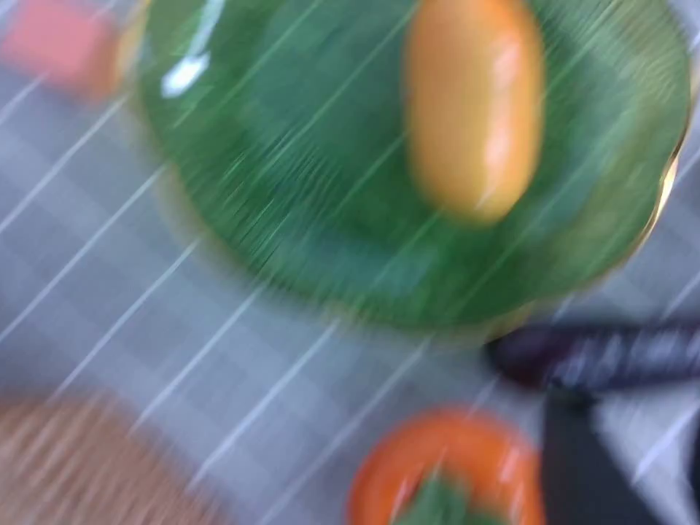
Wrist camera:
The surface at (530, 259) — depth (inches)? Roughly is fine.
12 inches
What's the camera's distance to the surface at (424, 203) (inches)? Roughly is fine.
12 inches
Guess how far the surface at (211, 136) is from the lens. Use inches. Roughly is fine.
13 inches
